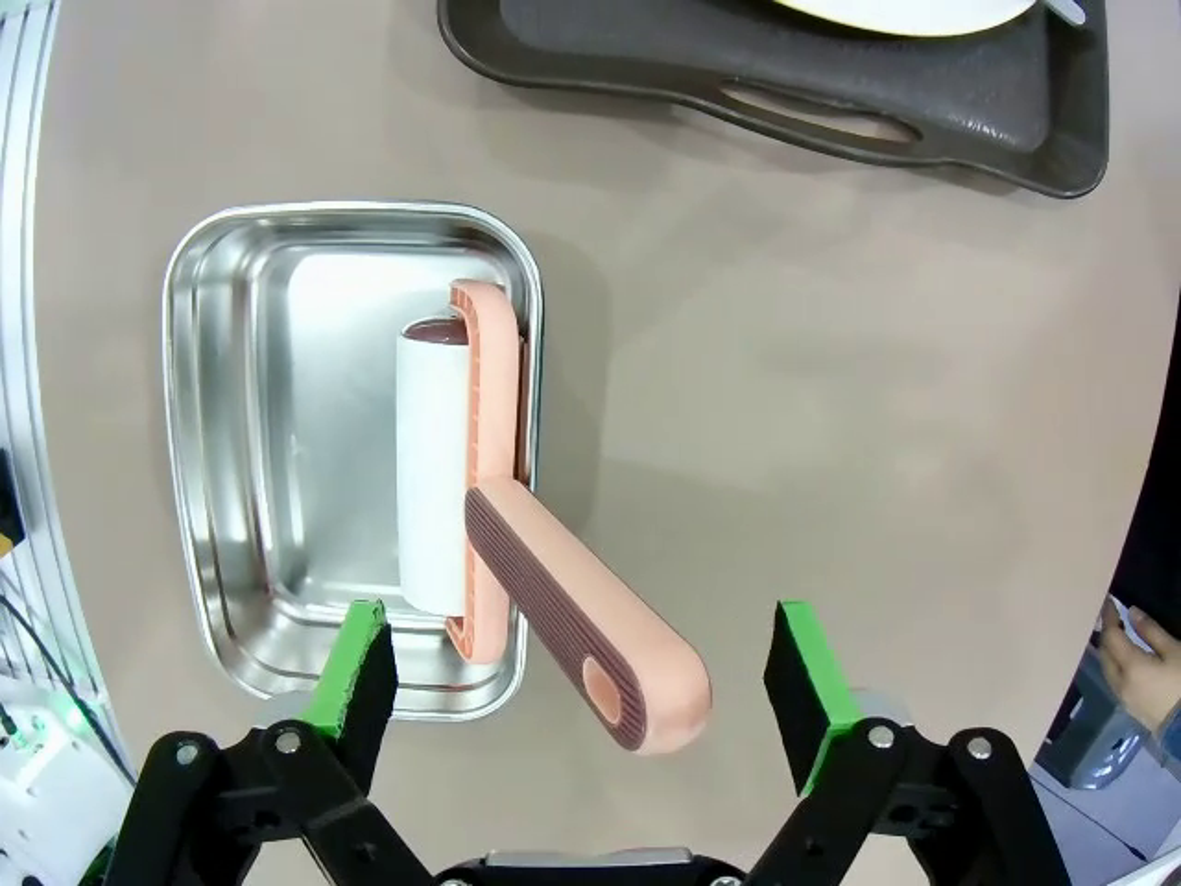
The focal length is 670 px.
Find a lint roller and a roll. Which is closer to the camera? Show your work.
Lint roller: at (641, 678), depth: about 11.7 cm
Roll: at (432, 386), depth: about 20.9 cm
Depths: 11.7 < 20.9
Closer to the camera: lint roller
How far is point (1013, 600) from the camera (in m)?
0.312
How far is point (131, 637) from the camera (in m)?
0.282
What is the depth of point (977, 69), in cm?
22.7
